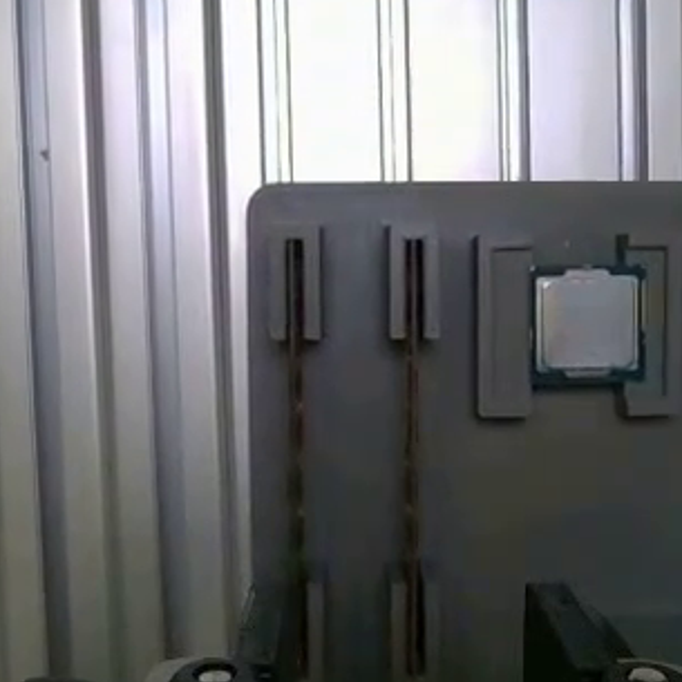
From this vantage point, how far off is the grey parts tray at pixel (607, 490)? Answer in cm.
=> 28.9 cm
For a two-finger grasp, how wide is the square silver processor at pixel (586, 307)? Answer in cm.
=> 3.2 cm
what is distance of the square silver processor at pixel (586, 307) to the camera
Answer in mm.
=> 274 mm
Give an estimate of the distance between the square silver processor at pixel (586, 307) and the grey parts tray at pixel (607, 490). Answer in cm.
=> 6.2 cm
